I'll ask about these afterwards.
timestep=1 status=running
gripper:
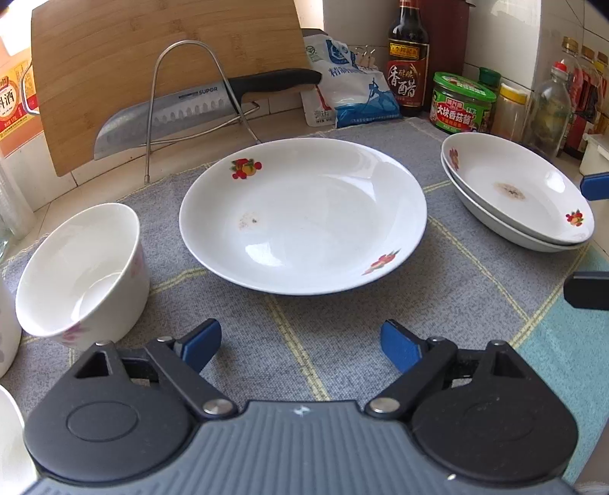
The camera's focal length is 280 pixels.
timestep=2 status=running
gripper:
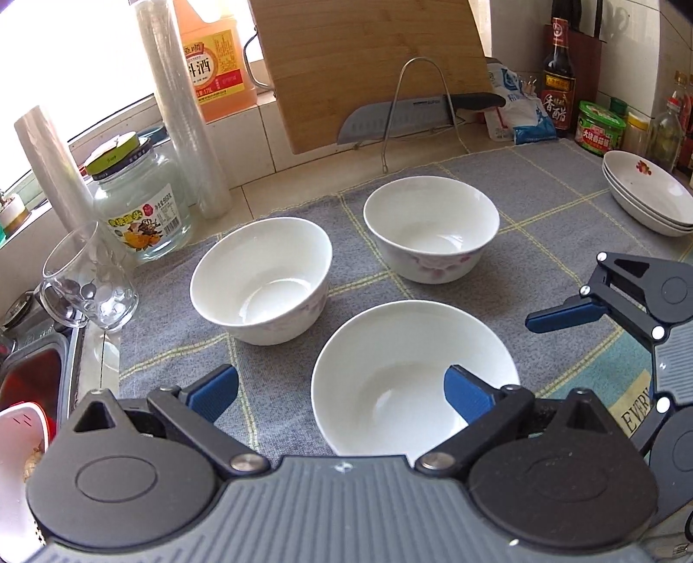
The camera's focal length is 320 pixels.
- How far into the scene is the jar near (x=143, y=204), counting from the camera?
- 11.6 in
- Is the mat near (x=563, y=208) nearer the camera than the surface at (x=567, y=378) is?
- No
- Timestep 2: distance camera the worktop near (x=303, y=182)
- 16.6 in
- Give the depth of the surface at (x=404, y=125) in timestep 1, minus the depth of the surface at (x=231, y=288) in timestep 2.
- 4.2 in
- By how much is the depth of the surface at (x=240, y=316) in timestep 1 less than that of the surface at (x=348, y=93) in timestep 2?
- 7.0 in
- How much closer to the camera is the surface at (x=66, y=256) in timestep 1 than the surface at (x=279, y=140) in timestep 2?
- 10.3 in
